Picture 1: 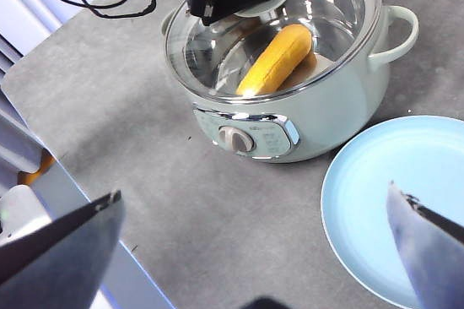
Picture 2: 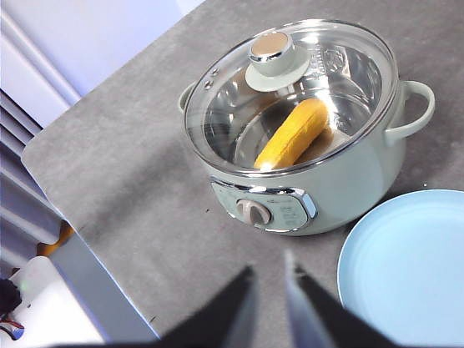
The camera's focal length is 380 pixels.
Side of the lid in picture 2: right.
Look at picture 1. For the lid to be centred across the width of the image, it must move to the left.
